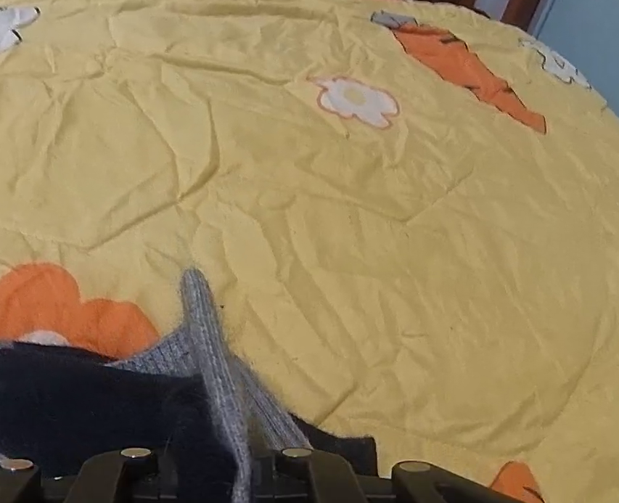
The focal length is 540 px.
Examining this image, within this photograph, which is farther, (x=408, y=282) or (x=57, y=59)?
(x=57, y=59)

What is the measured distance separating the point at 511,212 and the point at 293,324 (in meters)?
0.181

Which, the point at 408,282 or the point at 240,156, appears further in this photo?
the point at 240,156

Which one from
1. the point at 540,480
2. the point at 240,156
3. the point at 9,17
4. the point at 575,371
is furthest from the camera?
the point at 9,17

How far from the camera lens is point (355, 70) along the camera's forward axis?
407 mm

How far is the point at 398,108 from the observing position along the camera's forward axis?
384 millimetres

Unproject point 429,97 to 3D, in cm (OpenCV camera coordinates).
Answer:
(9.7, -12.0, 40.9)

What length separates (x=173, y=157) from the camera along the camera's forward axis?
0.288m

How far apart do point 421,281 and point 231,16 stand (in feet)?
0.942

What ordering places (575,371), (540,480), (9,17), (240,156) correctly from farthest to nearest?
(9,17) > (240,156) > (575,371) > (540,480)

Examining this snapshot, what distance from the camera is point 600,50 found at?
95.3cm

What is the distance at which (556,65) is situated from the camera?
1.824ft

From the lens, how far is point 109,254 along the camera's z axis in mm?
234

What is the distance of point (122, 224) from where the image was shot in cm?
24.8

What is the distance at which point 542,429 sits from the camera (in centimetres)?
23.1

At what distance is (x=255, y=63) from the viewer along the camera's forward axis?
1.234 feet

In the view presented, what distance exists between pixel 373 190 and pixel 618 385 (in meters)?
0.181

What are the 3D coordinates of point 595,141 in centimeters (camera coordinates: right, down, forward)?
(27.2, -10.5, 45.4)

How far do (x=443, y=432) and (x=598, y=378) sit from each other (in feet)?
0.370

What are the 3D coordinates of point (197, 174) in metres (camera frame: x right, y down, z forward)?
(-0.059, -0.041, 0.283)

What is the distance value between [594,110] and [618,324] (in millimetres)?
305

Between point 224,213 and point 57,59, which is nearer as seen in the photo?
point 224,213

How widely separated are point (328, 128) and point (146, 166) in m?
0.122
